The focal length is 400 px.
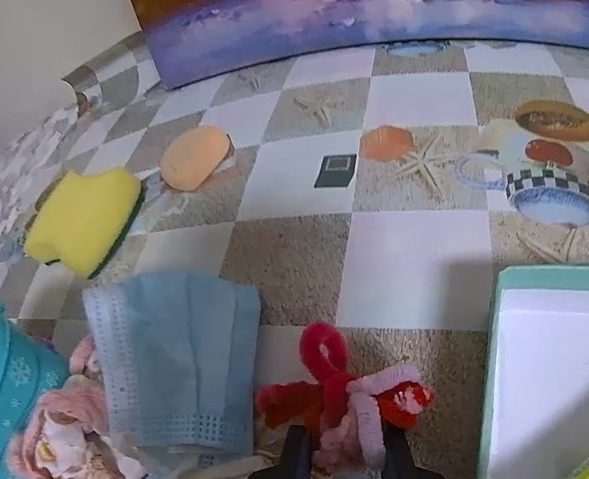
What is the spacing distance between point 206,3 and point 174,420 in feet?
1.06

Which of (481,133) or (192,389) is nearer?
(192,389)

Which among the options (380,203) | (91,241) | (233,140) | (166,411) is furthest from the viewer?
(233,140)

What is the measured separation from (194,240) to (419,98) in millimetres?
161

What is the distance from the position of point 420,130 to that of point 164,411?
0.630 feet

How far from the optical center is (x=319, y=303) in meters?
0.17

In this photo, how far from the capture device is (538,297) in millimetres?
127

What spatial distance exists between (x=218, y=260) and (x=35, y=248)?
168mm

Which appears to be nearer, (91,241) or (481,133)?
(481,133)

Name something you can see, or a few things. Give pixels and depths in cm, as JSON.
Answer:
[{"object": "white tray", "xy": [580, 329], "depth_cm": 12.2}]

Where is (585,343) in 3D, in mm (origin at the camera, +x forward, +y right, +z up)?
(119, 111, -34)

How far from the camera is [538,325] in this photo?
12.9 cm

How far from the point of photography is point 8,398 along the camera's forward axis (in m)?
0.12

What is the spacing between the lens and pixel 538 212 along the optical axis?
0.16 m

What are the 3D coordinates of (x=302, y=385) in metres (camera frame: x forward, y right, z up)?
(0.123, 0.002, -0.047)

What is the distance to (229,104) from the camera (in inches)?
11.95

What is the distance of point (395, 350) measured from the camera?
0.15 m

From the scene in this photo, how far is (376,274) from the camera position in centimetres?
17.2
